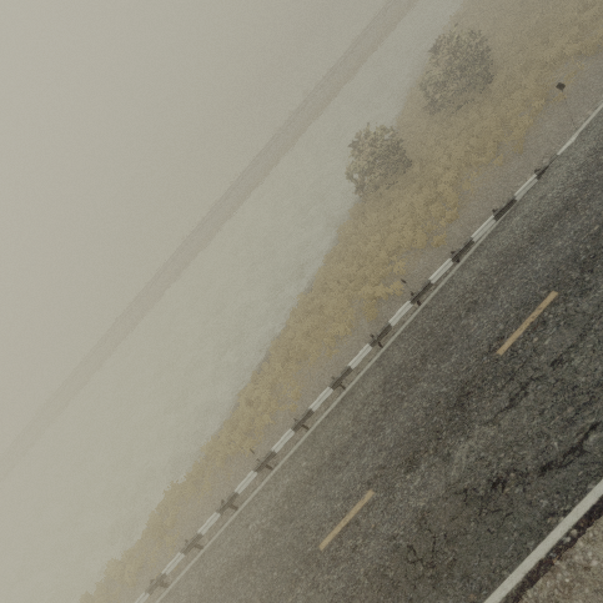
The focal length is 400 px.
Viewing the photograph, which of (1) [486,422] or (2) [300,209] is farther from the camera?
(2) [300,209]

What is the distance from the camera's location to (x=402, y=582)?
29.8ft

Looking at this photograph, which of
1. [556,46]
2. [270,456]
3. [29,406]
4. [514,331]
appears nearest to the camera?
[514,331]

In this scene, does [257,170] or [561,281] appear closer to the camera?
[561,281]

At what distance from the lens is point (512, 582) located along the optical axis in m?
8.01

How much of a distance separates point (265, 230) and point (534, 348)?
23526 mm

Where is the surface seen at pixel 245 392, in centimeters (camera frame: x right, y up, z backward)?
(-268, -432, -1820)

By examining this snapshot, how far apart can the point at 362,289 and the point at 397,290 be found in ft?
4.45

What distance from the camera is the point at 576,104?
16551 mm

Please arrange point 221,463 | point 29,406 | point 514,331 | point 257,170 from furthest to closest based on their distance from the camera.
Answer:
1. point 29,406
2. point 257,170
3. point 221,463
4. point 514,331

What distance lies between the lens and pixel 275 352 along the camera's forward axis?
18416 mm

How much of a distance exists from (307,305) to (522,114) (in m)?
11.9

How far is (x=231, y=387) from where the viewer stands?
2044cm

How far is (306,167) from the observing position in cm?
3383

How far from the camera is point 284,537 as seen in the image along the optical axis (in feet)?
38.8

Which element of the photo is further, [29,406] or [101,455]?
[29,406]

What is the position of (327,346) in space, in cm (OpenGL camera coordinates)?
(103, -196, -1689)
